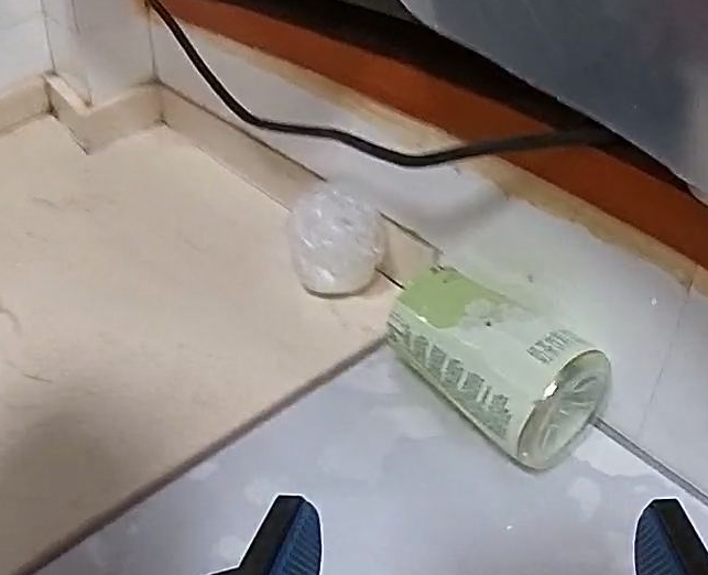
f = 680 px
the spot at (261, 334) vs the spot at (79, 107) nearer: the spot at (261, 334)
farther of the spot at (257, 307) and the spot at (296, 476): the spot at (257, 307)
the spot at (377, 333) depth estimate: 0.419 m
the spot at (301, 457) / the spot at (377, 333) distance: 0.100 m
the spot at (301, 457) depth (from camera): 0.353 m
